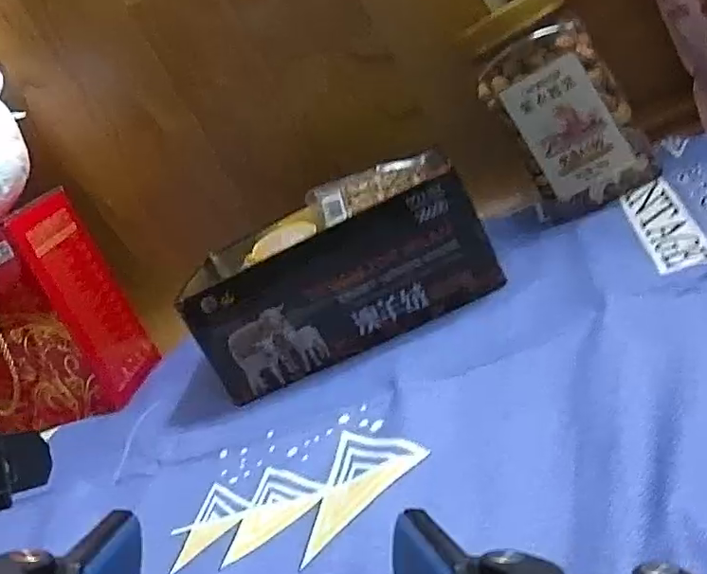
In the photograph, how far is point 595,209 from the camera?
0.42 m

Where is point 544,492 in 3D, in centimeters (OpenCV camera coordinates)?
(6.3, 6.5, 21.5)

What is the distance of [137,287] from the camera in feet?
2.06

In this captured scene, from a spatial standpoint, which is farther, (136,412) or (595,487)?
(136,412)

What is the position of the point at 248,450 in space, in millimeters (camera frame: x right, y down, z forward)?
(-52, 82, 345)

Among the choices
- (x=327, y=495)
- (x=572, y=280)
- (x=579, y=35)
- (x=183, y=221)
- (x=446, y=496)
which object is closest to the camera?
(x=446, y=496)

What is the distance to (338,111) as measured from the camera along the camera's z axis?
1.785ft

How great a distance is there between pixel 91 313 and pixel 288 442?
0.963 feet

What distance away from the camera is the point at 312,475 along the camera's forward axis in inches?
11.63

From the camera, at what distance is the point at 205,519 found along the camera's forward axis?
0.30 metres

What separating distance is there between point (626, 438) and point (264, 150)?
0.42 meters

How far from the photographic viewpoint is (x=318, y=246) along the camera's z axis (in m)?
0.38

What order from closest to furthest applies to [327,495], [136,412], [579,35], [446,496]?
[446,496]
[327,495]
[579,35]
[136,412]

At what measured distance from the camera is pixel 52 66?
0.56 metres

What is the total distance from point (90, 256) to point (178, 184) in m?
0.10

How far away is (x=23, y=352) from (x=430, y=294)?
0.35 meters

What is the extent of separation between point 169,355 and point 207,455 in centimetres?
25.3

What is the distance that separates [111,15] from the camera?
0.54 m

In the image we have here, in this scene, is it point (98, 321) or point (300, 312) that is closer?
point (300, 312)

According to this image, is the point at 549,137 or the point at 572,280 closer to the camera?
the point at 572,280

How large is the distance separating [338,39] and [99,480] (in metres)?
0.36

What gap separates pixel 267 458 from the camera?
327 mm

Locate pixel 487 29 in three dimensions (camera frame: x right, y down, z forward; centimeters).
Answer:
(9.0, -16.8, 43.2)
